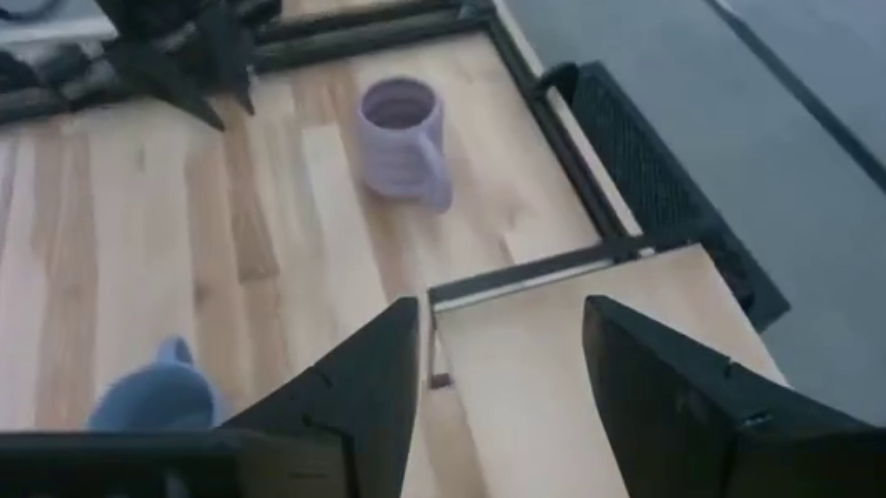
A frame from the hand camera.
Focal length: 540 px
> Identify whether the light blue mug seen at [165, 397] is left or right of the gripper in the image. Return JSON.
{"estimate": "left"}
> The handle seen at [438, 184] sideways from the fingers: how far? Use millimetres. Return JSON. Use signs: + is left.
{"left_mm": 22}
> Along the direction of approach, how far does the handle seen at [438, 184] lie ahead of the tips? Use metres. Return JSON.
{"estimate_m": 0.380}
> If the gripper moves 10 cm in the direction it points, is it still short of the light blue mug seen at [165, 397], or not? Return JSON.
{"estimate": true}
